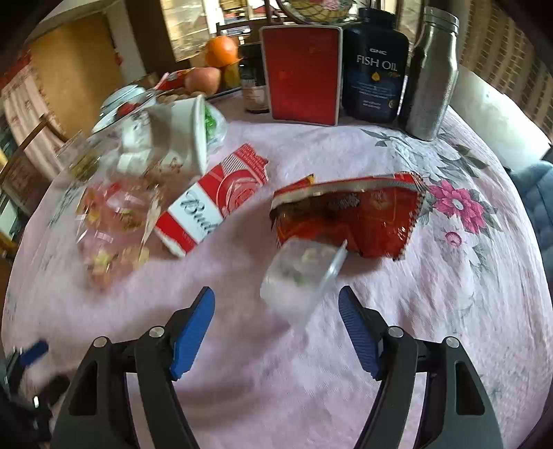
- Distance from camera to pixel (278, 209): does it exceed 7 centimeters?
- yes
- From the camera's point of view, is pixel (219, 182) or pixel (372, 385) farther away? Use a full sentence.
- Measured from the camera, the farther of pixel (372, 385) and pixel (219, 182) is pixel (219, 182).
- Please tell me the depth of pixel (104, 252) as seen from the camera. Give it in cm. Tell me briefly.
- The scene depth at pixel (104, 252) is 12.9 centimeters.
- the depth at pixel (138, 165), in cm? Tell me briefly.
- The camera sees pixel (138, 165) at a depth of 14.8 centimeters.
